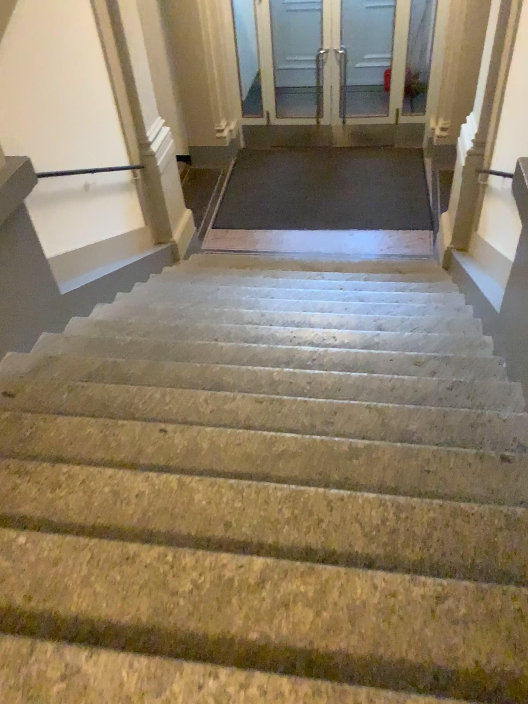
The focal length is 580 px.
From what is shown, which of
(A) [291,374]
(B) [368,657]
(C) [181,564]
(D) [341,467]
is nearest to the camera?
(B) [368,657]

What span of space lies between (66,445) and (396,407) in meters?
1.40

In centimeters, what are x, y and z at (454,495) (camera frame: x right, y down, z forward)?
(63, 49, 192)

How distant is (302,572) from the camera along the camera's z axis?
152 cm

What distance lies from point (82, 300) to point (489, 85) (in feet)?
10.9

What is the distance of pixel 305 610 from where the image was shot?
144 centimetres

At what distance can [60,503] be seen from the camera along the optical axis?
1.87 meters

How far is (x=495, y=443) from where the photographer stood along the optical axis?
2260mm

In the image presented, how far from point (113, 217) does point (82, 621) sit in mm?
3764

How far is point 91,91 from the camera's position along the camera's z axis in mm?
4254

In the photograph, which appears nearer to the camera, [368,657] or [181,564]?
[368,657]

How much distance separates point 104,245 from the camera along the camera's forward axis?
14.9 feet

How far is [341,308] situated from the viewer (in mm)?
4137

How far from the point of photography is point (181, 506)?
1855mm

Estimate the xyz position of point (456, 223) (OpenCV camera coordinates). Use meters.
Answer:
(1.59, -1.00, 4.79)

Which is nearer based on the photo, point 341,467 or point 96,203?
point 341,467

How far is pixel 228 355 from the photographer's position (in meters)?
3.19

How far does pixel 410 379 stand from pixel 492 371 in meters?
0.47

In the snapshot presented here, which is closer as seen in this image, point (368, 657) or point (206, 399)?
point (368, 657)

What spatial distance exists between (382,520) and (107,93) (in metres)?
4.06

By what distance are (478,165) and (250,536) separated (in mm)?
3805

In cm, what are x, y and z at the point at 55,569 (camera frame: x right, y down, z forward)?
(-56, 61, 157)

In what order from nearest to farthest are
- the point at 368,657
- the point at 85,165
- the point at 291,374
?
the point at 368,657 → the point at 291,374 → the point at 85,165
